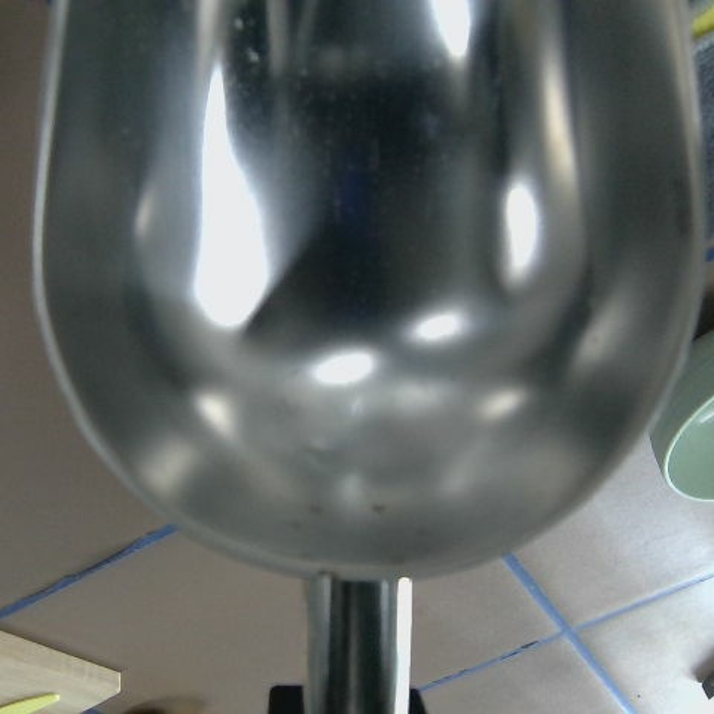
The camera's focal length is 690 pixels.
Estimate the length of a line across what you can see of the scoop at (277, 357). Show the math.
Real size ~ 9.9 cm
Endpoints: (51, 357), (679, 357)
Apparent size = 679 - 51 = 628 px
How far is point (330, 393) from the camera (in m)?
0.089
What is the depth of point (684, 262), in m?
0.116
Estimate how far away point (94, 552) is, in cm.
46.2
